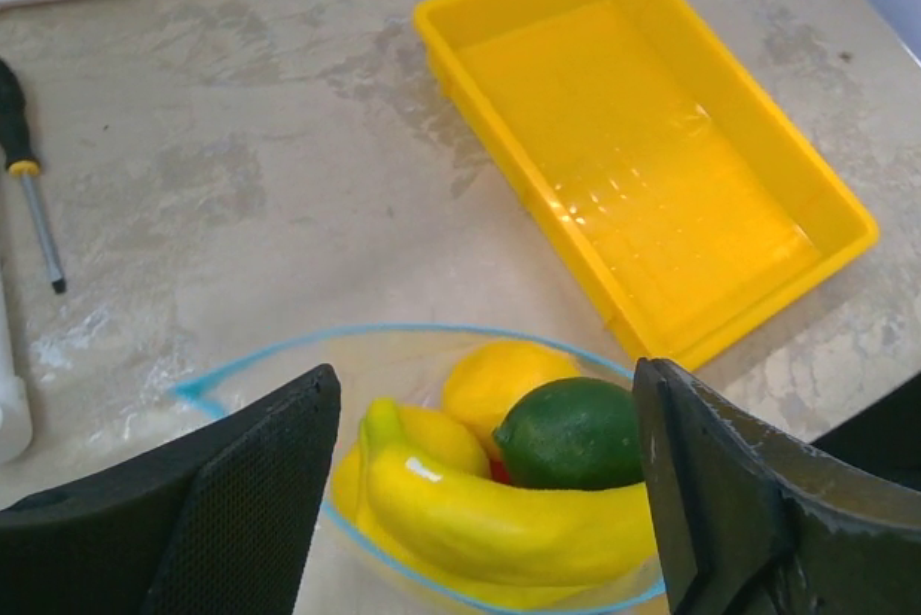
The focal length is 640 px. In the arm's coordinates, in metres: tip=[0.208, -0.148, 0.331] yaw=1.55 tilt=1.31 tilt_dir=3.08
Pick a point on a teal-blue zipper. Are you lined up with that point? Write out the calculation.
Teal-blue zipper: pixel (338, 332)
Spot straight below the gripper: (431, 511)
Offset right in the image ≈ -0.078 m
Offset up in the image ≈ 0.121 m
Image right, in the arm's axes = (cos(yaw), sin(yaw)) = (cos(1.55), sin(1.55)) = (0.021, 1.000)
Image up, in the arm's axes = (-sin(yaw), cos(yaw)) = (-1.000, 0.021)
Move = offset right · image right + offset up · image up = -0.078 · (0.021, 1.000) + 0.121 · (-1.000, 0.021) = (-0.123, -0.075) m
Goal = tip + move = (0.208, -0.148) + (-0.123, -0.075) = (0.085, -0.223) m
Length of the move = √((-0.123)² + (-0.075)²) = 0.144 m
Lined up (within 0.02 m)? 0.144 ≥ 0.02, so no
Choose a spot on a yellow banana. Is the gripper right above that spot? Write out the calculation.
Yellow banana: pixel (515, 527)
Spot straight below the gripper: (431, 511)
Offset right in the image ≈ 0.022 m
Offset up in the image ≈ -0.027 m
Image right, in the arm's axes = (cos(yaw), sin(yaw)) = (cos(1.55), sin(1.55)) = (0.021, 1.000)
Image up, in the arm's axes = (-sin(yaw), cos(yaw)) = (-1.000, 0.021)
Move = offset right · image right + offset up · image up = 0.022 · (0.021, 1.000) + (-0.027) · (-1.000, 0.021) = (0.027, 0.021) m
Goal = tip + move = (0.208, -0.148) + (0.027, 0.021) = (0.235, -0.127) m
Length of the move = √(0.027² + 0.021²) = 0.034 m
Lined up (within 0.02 m)? 0.034 ≥ 0.02, so no
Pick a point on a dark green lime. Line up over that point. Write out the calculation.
Dark green lime: pixel (576, 434)
Spot straight below the gripper: (431, 511)
Offset right in the image ≈ 0.050 m
Offset up in the image ≈ 0.012 m
Image right, in the arm's axes = (cos(yaw), sin(yaw)) = (cos(1.55), sin(1.55)) = (0.021, 1.000)
Image up, in the arm's axes = (-sin(yaw), cos(yaw)) = (-1.000, 0.021)
Move = offset right · image right + offset up · image up = 0.050 · (0.021, 1.000) + 0.012 · (-1.000, 0.021) = (-0.011, 0.050) m
Goal = tip + move = (0.208, -0.148) + (-0.011, 0.050) = (0.197, -0.098) m
Length of the move = √((-0.011)² + 0.050²) = 0.051 m
Already lined up (within 0.02 m)? 0.051 ≥ 0.02, so no
